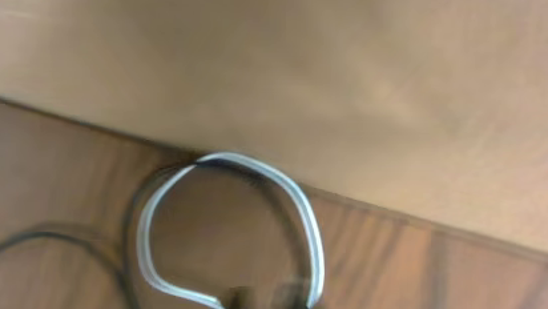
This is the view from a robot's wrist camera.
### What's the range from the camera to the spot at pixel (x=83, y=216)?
32.5 centimetres from the camera.

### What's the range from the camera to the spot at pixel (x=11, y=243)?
33.0 centimetres from the camera.

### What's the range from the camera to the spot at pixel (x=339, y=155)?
22.0 centimetres from the camera.

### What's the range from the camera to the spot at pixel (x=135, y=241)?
30.9 centimetres from the camera.

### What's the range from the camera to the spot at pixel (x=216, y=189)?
31.1 centimetres from the camera.

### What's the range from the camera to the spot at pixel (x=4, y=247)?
33.0 centimetres from the camera.

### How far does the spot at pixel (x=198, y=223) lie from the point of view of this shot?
Somewhere near 30.5 centimetres.

